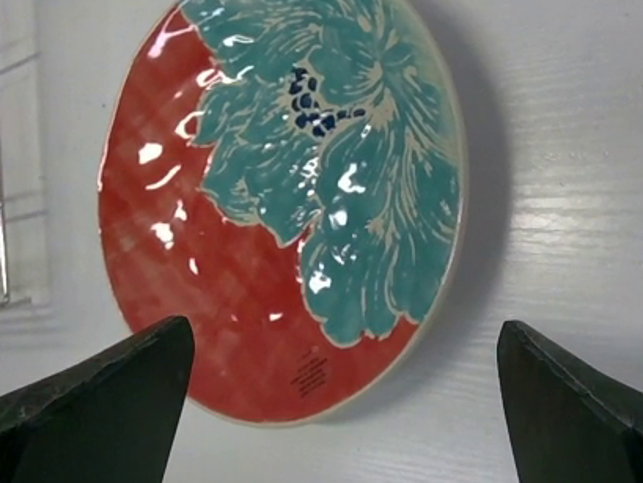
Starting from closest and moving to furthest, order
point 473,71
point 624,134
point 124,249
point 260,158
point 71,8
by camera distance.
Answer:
point 624,134 → point 473,71 → point 260,158 → point 124,249 → point 71,8

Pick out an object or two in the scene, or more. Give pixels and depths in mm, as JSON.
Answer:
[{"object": "flat floral plate", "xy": [282, 181], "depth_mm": 295}]

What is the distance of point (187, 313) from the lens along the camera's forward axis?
0.320 metres

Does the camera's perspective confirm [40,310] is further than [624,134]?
Yes

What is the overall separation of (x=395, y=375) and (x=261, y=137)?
129 mm

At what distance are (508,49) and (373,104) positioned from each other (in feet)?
0.195

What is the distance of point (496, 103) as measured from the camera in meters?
0.245

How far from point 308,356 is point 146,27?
0.730 ft

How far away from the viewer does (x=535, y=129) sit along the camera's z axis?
0.236 meters

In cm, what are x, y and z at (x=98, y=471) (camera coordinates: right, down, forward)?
(-3.6, 3.7, 10.2)

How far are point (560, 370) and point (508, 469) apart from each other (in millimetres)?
155

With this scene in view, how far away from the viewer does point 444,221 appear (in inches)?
9.21

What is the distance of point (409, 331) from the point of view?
24.1 cm

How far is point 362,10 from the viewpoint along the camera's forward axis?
258mm

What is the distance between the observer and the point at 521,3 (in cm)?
24.0

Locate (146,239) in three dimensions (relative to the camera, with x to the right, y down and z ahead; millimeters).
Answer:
(-92, -1, 336)

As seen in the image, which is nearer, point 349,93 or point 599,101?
point 599,101

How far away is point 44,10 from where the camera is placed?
43.1 centimetres
